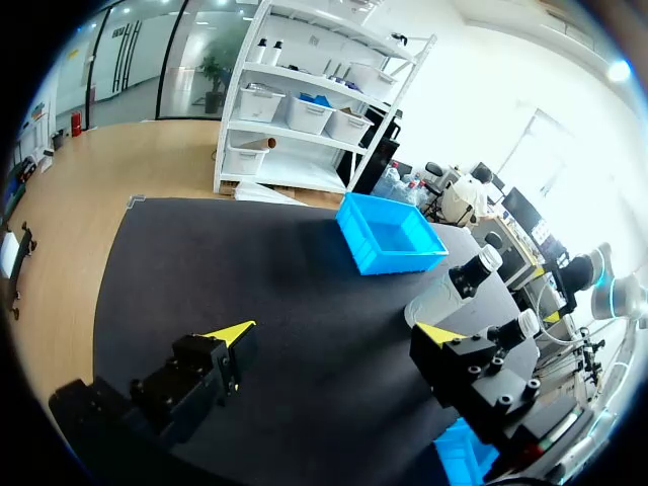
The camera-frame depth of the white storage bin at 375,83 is 1.15 m.
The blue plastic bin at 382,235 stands 0.07 m high.
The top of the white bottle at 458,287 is 0.19 m above the table.
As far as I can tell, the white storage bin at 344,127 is 1.35 m from the camera.
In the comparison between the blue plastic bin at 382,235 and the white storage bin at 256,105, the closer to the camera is the blue plastic bin.
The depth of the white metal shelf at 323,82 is 1.07 m.
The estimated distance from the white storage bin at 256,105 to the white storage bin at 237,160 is 0.42 m.
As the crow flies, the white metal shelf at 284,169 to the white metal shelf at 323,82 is 0.79 m.
